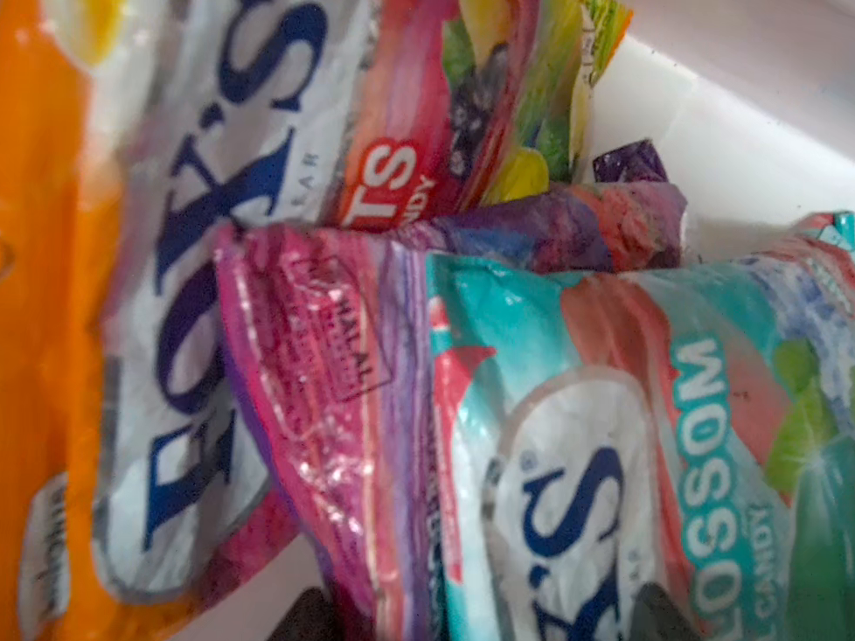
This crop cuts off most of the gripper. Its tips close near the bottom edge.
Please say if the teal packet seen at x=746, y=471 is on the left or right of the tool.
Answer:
Right
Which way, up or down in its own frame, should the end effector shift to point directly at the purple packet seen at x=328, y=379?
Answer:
Up
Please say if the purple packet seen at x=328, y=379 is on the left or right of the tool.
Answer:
Left
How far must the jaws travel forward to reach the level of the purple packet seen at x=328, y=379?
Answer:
0.6 cm
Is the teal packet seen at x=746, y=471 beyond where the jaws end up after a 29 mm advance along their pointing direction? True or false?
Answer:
False
